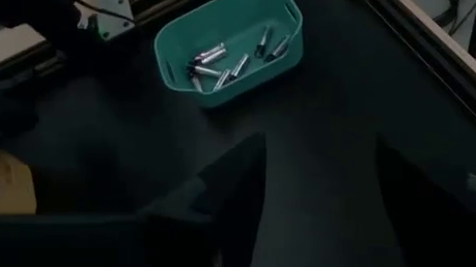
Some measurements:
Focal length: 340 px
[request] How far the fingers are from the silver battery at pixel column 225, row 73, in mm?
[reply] 290 millimeters.
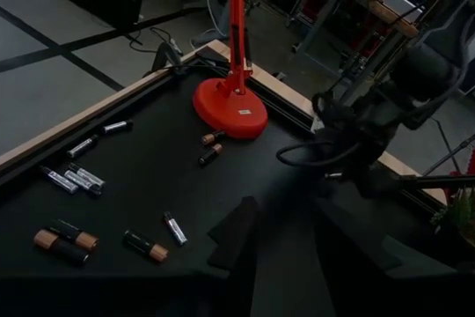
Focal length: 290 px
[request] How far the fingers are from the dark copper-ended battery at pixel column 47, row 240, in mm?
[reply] 262 millimeters.
